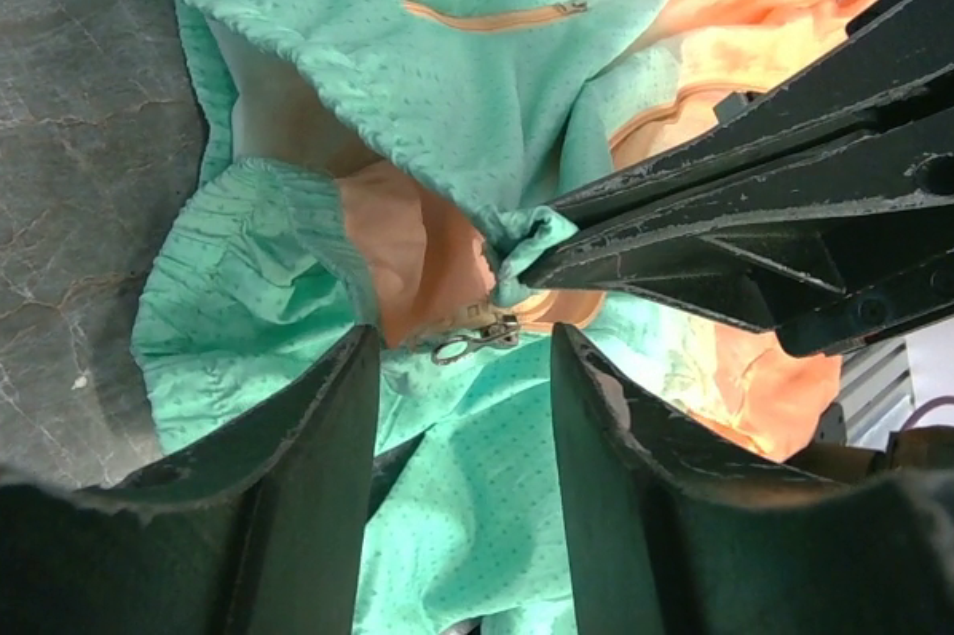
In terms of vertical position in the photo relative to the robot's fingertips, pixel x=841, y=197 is further up.
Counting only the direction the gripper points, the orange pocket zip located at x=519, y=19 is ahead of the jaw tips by 9.0 in.
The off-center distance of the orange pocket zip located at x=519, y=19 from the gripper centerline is 1.1 in to the right.
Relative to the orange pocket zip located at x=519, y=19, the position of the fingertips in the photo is lower.
